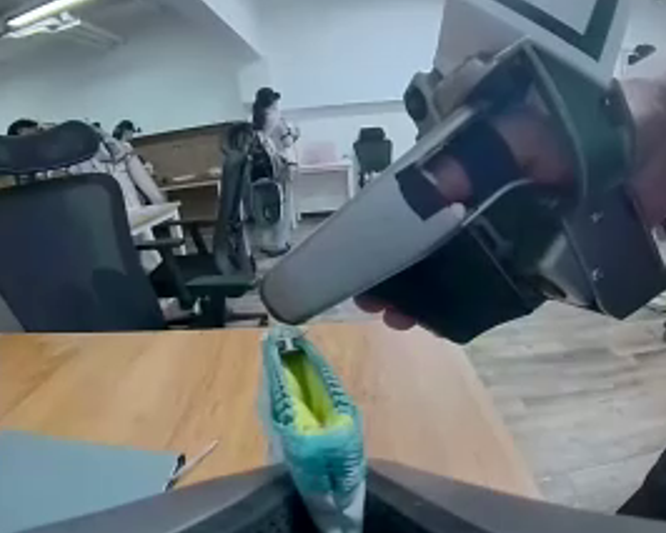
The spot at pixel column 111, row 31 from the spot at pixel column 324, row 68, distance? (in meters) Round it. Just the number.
2.50
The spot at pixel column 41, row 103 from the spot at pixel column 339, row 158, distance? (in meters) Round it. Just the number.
3.71
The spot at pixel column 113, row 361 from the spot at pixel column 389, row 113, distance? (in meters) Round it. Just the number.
4.07
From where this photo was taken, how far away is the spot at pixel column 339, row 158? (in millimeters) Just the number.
4173
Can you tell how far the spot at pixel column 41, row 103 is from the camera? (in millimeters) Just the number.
3701
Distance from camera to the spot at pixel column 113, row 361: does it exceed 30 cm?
yes
